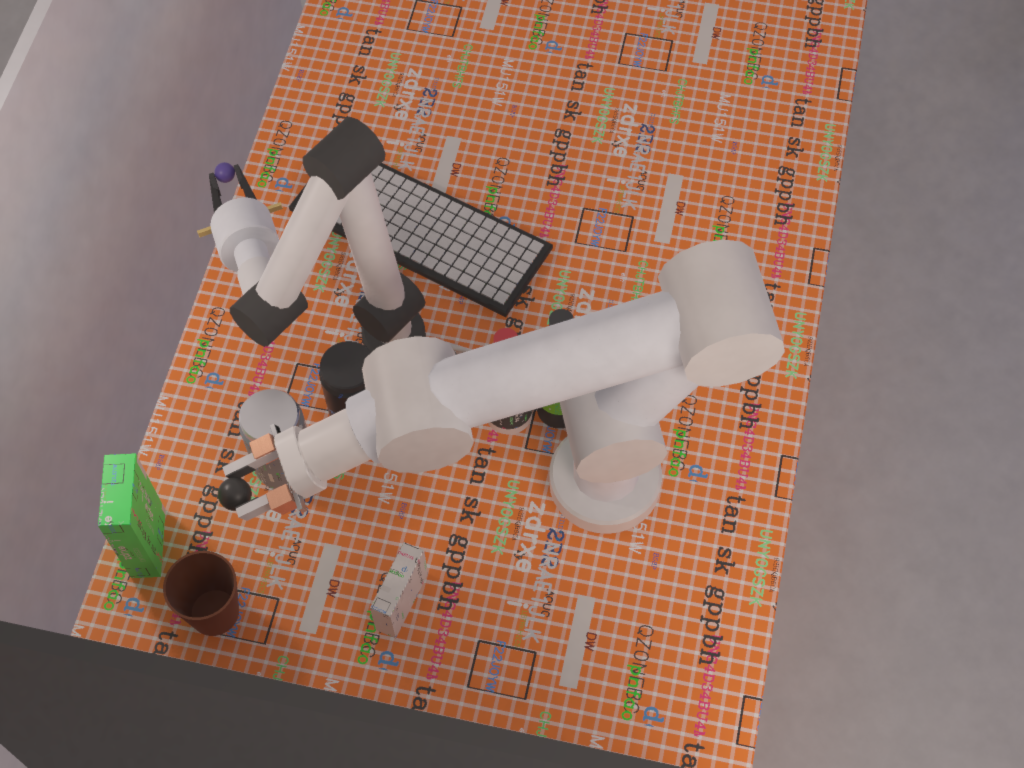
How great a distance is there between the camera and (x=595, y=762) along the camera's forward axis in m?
1.333

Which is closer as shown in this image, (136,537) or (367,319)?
(136,537)

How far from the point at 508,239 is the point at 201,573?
63.2 centimetres

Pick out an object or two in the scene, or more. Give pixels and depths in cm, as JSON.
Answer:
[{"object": "box", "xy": [399, 590], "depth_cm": 186.3}, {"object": "ball", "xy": [234, 493], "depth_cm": 180.8}]

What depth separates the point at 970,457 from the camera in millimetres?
2922

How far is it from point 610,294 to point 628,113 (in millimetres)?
314

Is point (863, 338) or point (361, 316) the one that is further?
point (863, 338)

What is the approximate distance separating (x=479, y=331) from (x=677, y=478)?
34.1cm

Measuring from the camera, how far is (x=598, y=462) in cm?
180.9

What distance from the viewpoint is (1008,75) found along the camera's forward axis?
335.0 centimetres

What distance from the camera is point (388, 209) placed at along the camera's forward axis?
220.0 cm

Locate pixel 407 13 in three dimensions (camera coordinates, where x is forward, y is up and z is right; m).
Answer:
(2.393, 0.569, -0.161)

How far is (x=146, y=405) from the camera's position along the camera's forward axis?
280.3 cm

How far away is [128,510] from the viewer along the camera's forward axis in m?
1.822

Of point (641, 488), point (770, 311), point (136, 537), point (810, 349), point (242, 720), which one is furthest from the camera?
point (810, 349)

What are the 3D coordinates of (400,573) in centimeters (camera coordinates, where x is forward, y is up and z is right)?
(187.3, -22.8, -13.4)

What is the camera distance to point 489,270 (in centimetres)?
215.2

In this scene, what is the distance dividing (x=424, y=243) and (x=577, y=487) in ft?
1.426
